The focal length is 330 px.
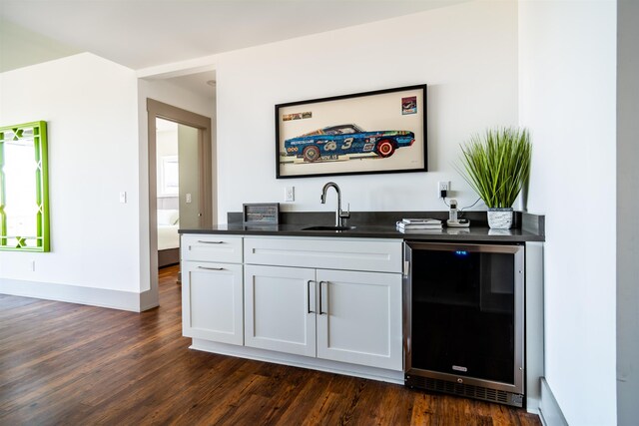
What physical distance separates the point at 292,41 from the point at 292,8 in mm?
419

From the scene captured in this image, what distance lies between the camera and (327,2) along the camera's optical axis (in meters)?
2.14

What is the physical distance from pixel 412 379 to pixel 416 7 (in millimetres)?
2322

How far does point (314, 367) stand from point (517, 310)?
3.91 feet

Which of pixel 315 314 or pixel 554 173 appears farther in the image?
pixel 315 314

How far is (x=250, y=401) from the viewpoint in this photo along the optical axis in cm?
171

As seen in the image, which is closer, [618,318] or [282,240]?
[618,318]

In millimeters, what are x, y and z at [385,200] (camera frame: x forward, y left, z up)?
(2375, -477, 93)

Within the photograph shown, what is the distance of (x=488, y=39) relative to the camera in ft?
6.98

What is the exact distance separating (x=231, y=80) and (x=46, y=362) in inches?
96.0

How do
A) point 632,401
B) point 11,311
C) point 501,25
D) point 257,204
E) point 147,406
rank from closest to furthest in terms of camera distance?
point 632,401, point 147,406, point 501,25, point 257,204, point 11,311

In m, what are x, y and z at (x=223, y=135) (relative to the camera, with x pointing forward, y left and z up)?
(2.85, 0.83, 0.67)

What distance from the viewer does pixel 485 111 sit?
2141mm

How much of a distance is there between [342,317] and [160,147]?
22.8 ft

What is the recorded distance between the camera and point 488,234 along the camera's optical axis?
1634mm

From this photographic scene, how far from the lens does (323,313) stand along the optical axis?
76.4 inches

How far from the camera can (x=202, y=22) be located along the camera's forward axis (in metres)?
2.33

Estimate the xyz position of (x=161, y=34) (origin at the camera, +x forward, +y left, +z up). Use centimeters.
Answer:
(249, 119, 135)

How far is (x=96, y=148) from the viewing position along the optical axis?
11.0ft

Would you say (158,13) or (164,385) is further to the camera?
(158,13)

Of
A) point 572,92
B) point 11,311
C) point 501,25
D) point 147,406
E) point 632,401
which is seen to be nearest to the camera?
point 632,401

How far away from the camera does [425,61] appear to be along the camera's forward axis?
2268 mm

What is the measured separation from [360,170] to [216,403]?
66.6 inches
